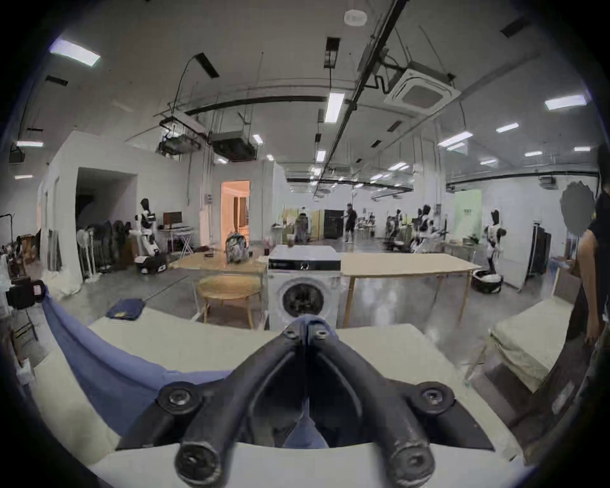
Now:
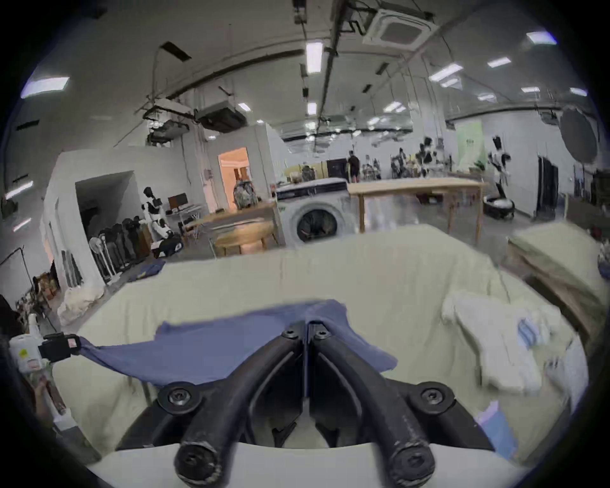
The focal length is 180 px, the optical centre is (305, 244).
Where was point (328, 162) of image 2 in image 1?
[326, 212]
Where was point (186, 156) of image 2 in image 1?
[191, 174]
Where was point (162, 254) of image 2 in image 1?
[145, 270]
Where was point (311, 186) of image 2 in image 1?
[305, 260]
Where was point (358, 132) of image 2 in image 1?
[360, 185]
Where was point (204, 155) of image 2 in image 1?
[209, 178]
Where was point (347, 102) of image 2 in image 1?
[355, 154]
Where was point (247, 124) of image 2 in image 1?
[256, 158]
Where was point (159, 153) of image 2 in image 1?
[166, 164]
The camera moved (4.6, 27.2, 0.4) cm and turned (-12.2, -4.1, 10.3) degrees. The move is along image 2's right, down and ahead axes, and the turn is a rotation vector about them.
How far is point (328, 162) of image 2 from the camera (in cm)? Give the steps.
Same point in image 1: (326, 212)
Lens distortion: small
Corrected for the turn = (326, 212) rotated by (12.2, 4.1, -10.3) degrees = (331, 165)
Disparity in x = 331 - 328 = 3 px, too small to triangulate
Depth ≈ 703.8 cm
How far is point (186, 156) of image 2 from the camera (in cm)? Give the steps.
Same point in image 1: (191, 174)
Lens distortion: too large to triangulate
Depth ≈ 481.9 cm
